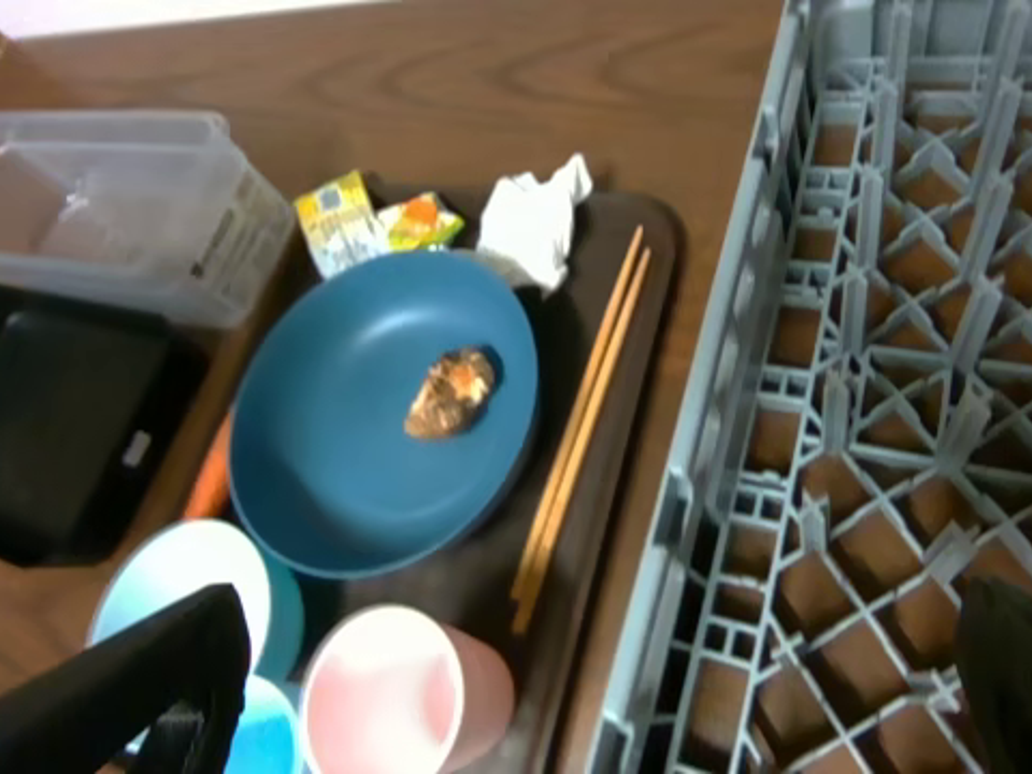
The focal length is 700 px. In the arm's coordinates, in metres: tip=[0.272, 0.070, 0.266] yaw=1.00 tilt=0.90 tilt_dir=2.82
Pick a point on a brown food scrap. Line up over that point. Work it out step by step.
Brown food scrap: at (459, 385)
Going straight down, the gripper lands at: (771, 690)
Gap right in the picture: about -0.169 m
Gap up in the picture: about 0.169 m
Picture right, in the arm's axes = (cos(yaw), sin(yaw)) = (cos(1.00), sin(1.00)) = (0.540, 0.841)
Picture up, in the arm's axes = (-sin(yaw), cos(yaw)) = (-0.841, 0.540)
Move = gap right * picture right + gap up * picture up = -0.169 * (0.540, 0.841) + 0.169 * (-0.841, 0.540) = (-0.233, -0.051) m
Goal = tip + move = (0.272, 0.070) + (-0.233, -0.051) = (0.039, 0.019) m
Distance to move = sqrt((-0.233)^2 + (-0.051)^2) = 0.239 m
Lined up to begin with (within 0.02 m)? 0.239 >= 0.02, so no
